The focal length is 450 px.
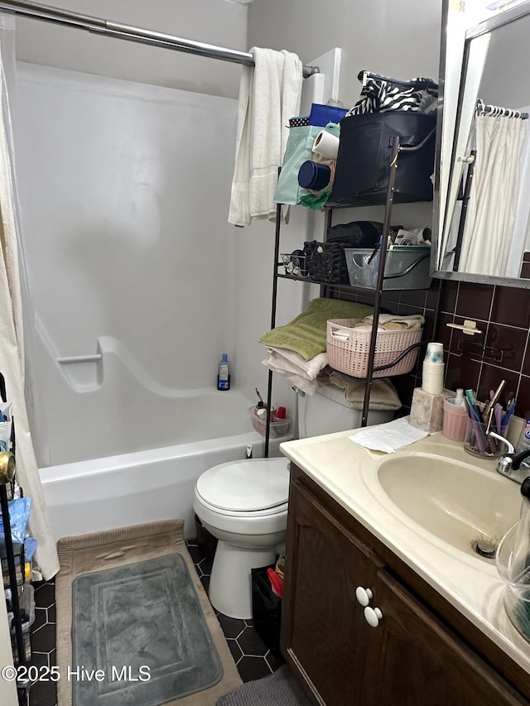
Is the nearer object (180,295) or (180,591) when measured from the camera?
(180,591)

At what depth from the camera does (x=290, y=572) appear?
1.23m

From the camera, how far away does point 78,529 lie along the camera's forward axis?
179 cm

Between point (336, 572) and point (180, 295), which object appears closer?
point (336, 572)

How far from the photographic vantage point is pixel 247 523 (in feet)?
4.79

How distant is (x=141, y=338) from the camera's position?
2.54 meters

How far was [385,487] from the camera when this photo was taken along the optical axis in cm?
105

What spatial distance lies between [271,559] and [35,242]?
72.6 inches

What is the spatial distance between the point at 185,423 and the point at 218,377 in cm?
34

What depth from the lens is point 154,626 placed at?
1.55m

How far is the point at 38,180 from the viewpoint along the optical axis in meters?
2.17

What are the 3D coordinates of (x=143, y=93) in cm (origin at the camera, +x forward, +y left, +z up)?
(228, 62, 132)

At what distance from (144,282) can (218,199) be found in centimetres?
64

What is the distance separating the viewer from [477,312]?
121 cm

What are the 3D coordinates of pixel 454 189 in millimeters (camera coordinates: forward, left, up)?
(1185, -500, 433)

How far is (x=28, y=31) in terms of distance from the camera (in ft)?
6.69

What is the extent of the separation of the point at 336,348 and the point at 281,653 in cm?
91

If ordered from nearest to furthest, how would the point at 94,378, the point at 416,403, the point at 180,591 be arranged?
the point at 416,403
the point at 180,591
the point at 94,378

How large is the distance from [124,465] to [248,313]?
1.11 m

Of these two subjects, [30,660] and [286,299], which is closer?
[30,660]

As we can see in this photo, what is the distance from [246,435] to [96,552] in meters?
0.77

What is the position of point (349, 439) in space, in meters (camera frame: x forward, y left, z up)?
(1.19, -0.23, -0.23)

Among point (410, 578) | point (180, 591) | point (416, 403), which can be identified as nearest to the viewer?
point (410, 578)
